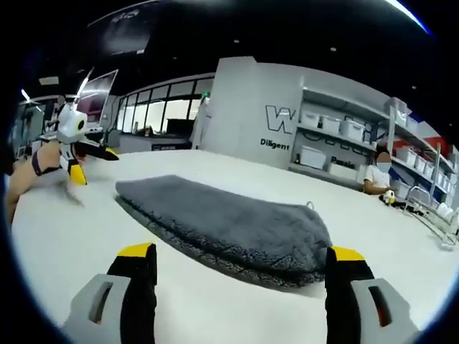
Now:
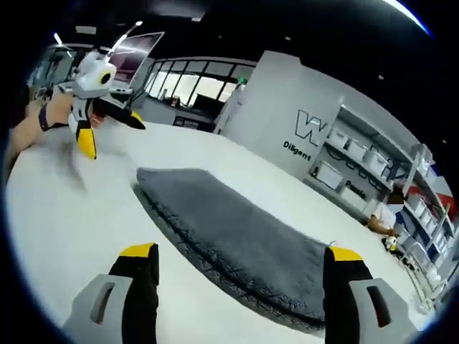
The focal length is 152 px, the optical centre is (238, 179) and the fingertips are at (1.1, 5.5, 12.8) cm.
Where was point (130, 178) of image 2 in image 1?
[112, 192]
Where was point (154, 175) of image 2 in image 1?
[131, 186]
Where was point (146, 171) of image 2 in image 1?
[123, 183]
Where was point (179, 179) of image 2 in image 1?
[154, 185]
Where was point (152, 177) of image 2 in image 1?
[129, 187]
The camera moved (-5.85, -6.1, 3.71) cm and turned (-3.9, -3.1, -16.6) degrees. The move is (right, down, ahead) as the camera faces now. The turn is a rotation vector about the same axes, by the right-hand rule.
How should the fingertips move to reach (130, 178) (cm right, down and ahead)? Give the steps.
Same point in image 1: (112, 192)
Lens distortion: too large to triangulate
Estimated depth ≈ 21.9 cm
Right of the camera ≈ -19.0 cm
Down from the camera ≈ -0.2 cm
From the fingertips = (right, down, depth) − fingertips = (-19.0, -0.2, 21.9) − (1.1, 5.5, 12.8) = (-20.1, -5.7, 9.1) cm
Is that point where the fingertips would close? no
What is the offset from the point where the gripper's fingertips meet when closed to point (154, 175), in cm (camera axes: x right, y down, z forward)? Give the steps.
Same point in image 1: (131, 186)
Lens distortion: too large to triangulate
Estimated depth ≈ 21.7 cm
Right of the camera ≈ -13.4 cm
Down from the camera ≈ -0.5 cm
From the fingertips = (right, down, depth) − fingertips = (-13.4, -0.5, 21.7) − (1.1, 5.5, 12.8) = (-14.5, -6.0, 8.9) cm
Is that point where the fingertips would close? no
